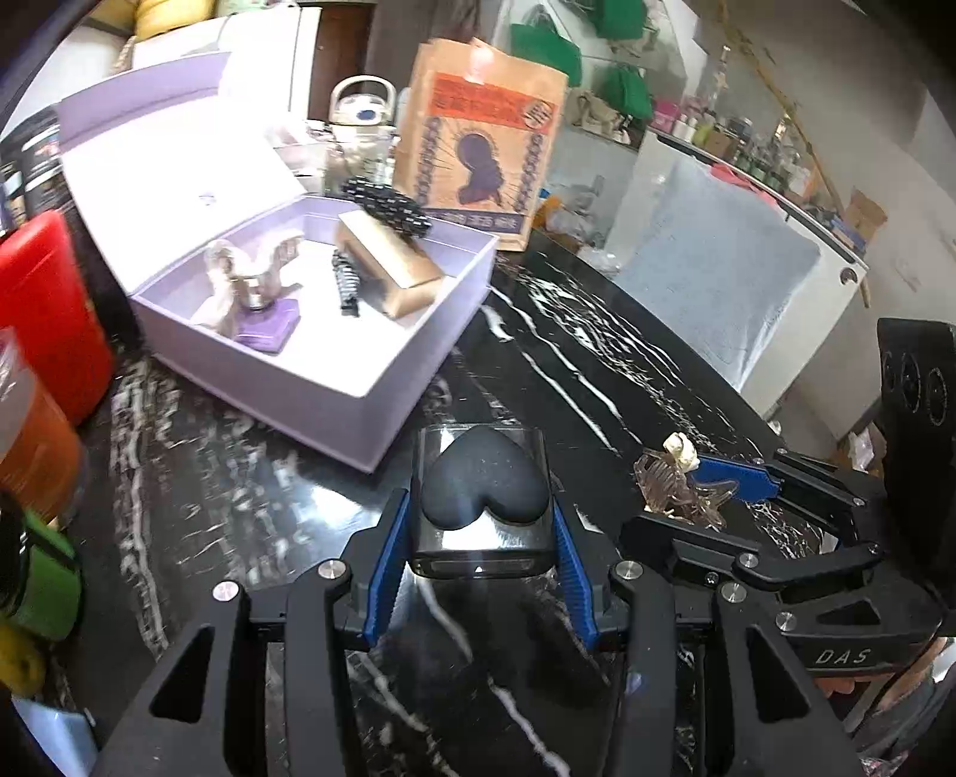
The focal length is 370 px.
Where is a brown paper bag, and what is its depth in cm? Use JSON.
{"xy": [483, 114], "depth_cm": 27.7}
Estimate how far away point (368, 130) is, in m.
0.401
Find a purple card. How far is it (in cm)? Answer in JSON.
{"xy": [263, 330], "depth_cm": 22.6}
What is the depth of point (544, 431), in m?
0.238
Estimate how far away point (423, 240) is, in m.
0.322
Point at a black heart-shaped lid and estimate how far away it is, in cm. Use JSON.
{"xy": [483, 470], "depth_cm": 10.1}
